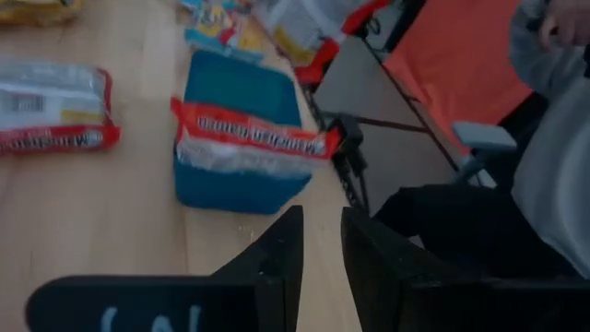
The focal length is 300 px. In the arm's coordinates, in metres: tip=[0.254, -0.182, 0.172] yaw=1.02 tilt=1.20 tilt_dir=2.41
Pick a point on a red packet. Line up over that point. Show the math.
Red packet: at (250, 138)
Spot straight below the gripper: below the image
Offset right in the image ~ -0.021 m
Offset up in the image ~ 0.126 m
Image right, in the arm's axes = (cos(yaw), sin(yaw)) = (cos(1.02), sin(1.02)) = (0.523, 0.852)
Image up, in the arm's axes = (-sin(yaw), cos(yaw)) = (-0.852, 0.523)
Move = offset right * image right + offset up * image up = -0.021 * (0.523, 0.852) + 0.126 * (-0.852, 0.523) = (-0.118, 0.048) m
New position = tip + move = (0.254, -0.182) + (-0.118, 0.048) = (0.136, -0.134) m
Distance to move = sqrt((-0.118)**2 + 0.048**2) = 0.127 m
Lined up before the move (within 0.02 m)? 0.127 >= 0.02, so no
